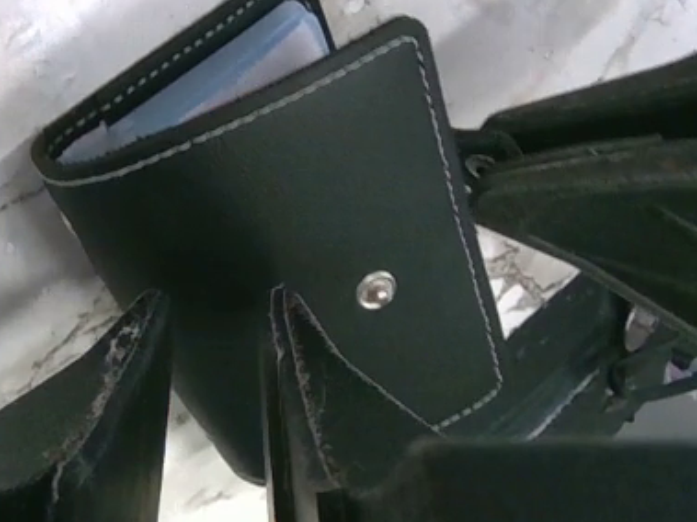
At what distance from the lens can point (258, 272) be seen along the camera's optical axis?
15.6 centimetres

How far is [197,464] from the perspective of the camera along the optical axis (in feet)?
0.698

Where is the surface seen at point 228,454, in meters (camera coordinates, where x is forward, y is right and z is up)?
(0.187, -0.028, -0.045)

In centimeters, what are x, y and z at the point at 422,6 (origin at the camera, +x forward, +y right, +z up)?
(21.0, 1.9, 6.7)

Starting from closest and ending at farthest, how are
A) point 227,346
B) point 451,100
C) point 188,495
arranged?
point 227,346 < point 188,495 < point 451,100

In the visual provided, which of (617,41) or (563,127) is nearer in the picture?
(563,127)

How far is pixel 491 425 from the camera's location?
0.330m

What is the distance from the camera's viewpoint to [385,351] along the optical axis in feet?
0.589

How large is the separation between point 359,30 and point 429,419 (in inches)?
3.80

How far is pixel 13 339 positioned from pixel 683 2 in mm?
280

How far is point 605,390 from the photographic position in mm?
395

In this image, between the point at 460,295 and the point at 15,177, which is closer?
the point at 15,177

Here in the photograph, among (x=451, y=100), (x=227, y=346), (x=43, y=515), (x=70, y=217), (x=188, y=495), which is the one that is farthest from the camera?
(x=451, y=100)

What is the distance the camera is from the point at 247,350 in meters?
0.168

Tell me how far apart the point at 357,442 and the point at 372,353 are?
9.8 cm

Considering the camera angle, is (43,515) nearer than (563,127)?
Yes

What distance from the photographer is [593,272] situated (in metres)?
0.179

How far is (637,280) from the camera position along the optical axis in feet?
0.589

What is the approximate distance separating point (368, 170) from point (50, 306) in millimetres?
71

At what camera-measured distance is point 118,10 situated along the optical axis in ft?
0.484

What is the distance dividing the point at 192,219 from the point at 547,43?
160 millimetres

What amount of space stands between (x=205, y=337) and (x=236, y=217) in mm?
30

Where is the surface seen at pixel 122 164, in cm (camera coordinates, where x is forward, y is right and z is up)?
(13.4, -3.9, 1.7)
